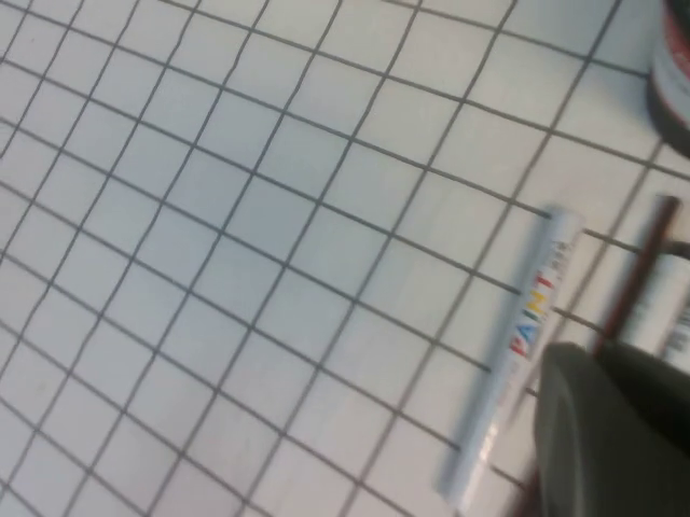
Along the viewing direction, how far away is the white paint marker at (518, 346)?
30.4cm

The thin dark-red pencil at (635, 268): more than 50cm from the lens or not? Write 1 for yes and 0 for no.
0

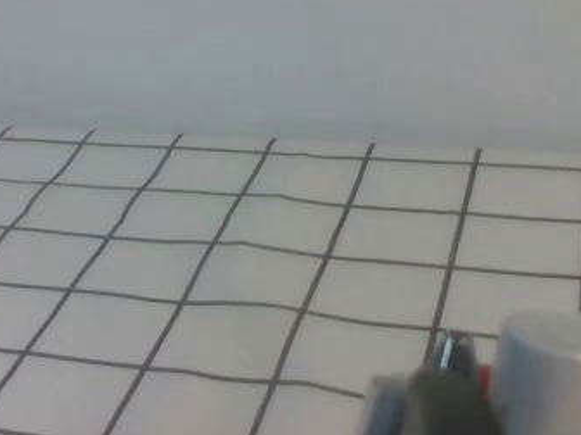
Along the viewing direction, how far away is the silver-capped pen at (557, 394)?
13.3cm

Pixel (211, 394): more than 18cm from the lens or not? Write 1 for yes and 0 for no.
1

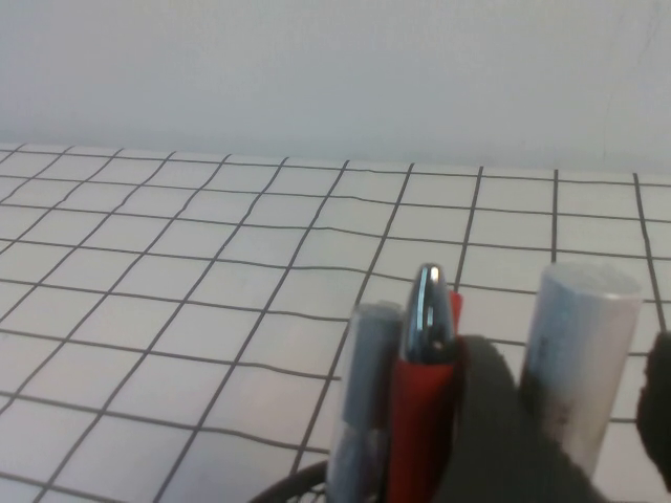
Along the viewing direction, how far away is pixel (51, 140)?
59.9cm

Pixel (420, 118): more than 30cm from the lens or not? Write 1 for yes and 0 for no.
1

